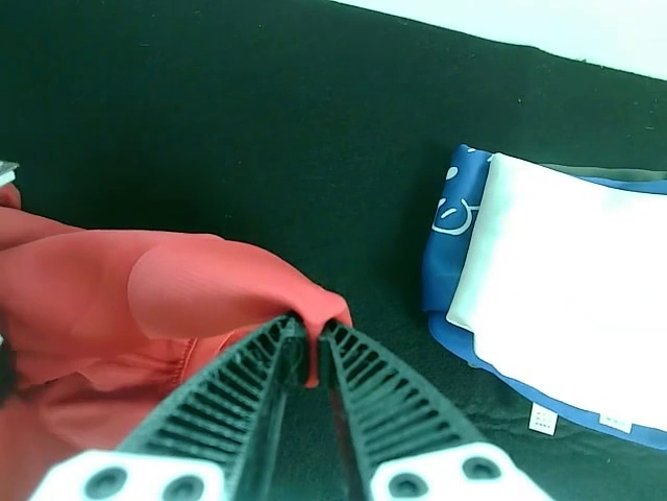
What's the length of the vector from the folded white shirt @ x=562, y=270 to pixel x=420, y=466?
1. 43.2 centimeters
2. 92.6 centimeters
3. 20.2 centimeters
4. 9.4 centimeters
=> 3
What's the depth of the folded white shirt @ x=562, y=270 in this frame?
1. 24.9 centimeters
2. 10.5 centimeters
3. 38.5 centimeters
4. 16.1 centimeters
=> 1
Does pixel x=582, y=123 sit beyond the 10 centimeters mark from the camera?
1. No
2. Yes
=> 2
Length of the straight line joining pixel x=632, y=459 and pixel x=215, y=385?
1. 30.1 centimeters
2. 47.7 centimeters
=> 1
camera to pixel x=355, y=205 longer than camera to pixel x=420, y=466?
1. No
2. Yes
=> 2
